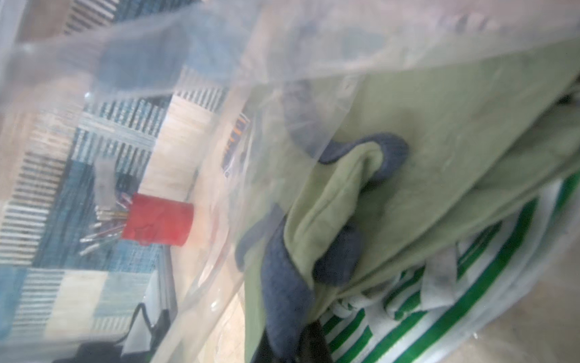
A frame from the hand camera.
Prompt: which is deeper the point at (x=136, y=134) or the point at (x=488, y=323)
Response: point at (x=136, y=134)

Prompt: Is the point at (x=169, y=317) less than 200 mm from the camera? (yes/no)
Response: no

Prompt: From where this photo was taken, how far away is the point at (x=146, y=122)? Report lengths in mm. Just the number.
Response: 543

Prompt: What's the range from the camera to the point at (x=147, y=154)? Report lengths in mm. Just the number.
Response: 571

Prompt: Where along the depth axis is the point at (x=25, y=209), counting from the camera? Report lengths in mm. Just the number.
Response: 480

Prompt: Give me the depth of the point at (x=76, y=316). Report lengths in mm. Just the number.
Response: 583

Prompt: how far the point at (x=25, y=209) from the point at (x=76, y=316)
Report lengths in mm. Just the number.
Response: 281

